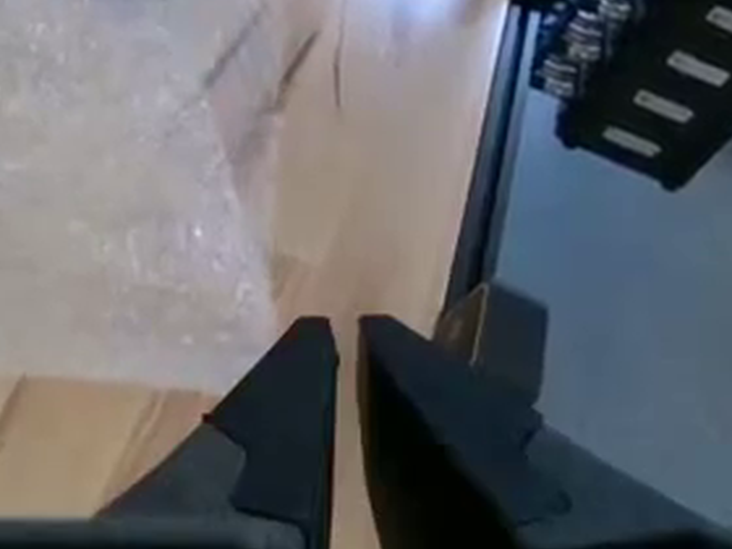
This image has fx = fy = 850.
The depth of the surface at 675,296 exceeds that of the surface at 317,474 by 162.7 cm.
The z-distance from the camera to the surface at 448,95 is 47.2 cm.
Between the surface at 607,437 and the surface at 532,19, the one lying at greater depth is the surface at 607,437.
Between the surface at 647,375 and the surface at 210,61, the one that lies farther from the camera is the surface at 647,375.
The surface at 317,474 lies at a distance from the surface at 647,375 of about 156.7 cm.
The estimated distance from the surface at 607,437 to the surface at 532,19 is 103.6 cm.
